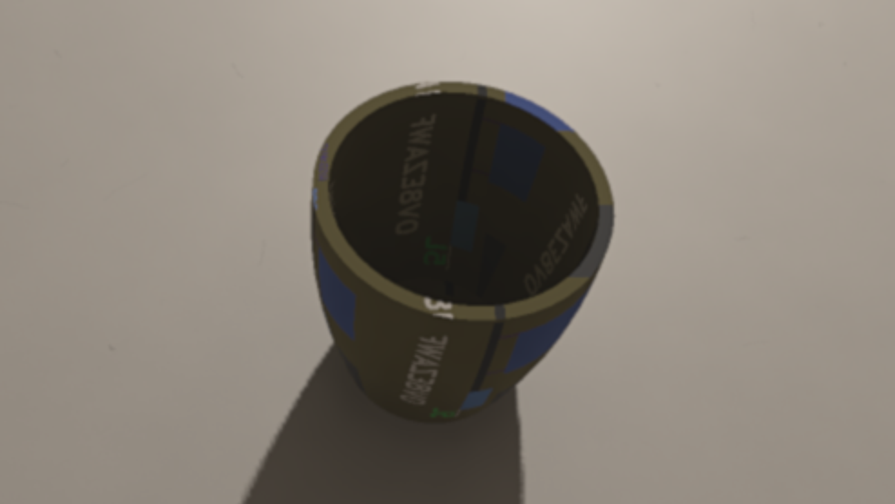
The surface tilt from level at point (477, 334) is 88°.
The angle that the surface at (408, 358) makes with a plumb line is 7°.
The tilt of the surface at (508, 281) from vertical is 17°.
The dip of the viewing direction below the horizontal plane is 52°.
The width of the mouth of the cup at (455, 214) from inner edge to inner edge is 6.3 centimeters.
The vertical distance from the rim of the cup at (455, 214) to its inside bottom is 6.2 centimeters.
